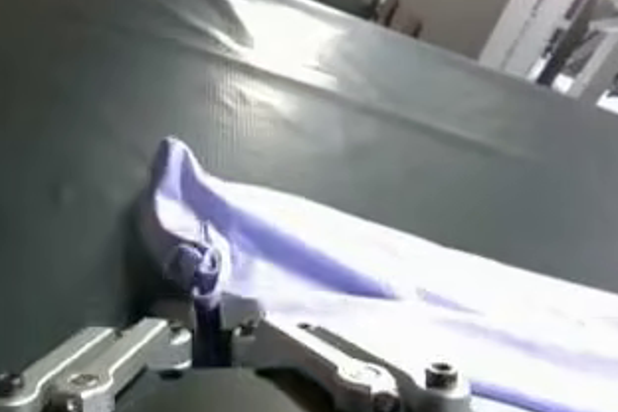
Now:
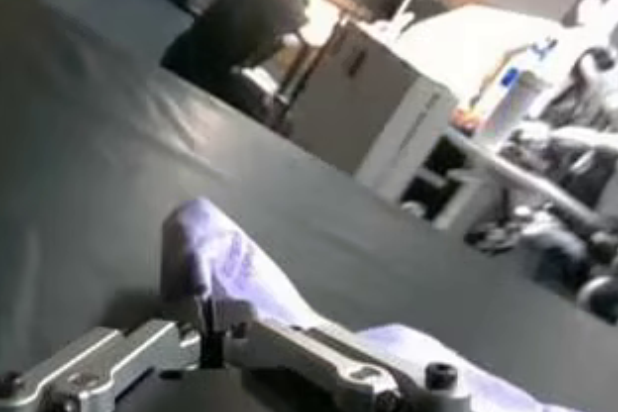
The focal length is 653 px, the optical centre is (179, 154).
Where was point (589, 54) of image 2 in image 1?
out of view
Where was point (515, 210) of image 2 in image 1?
out of view
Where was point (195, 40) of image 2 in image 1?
out of view
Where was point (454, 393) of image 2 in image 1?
on the gripper
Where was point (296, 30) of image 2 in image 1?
out of view
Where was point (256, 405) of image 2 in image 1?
on the gripper
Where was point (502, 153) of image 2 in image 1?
out of view
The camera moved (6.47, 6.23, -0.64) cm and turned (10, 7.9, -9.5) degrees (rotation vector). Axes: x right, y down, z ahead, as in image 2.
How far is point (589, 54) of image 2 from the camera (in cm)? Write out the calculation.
Same point in image 1: out of view, so can't triangulate
Depth ≈ 269.2 cm
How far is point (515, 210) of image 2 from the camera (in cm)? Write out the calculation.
Same point in image 1: out of view, so can't triangulate
Depth ≈ 225.2 cm
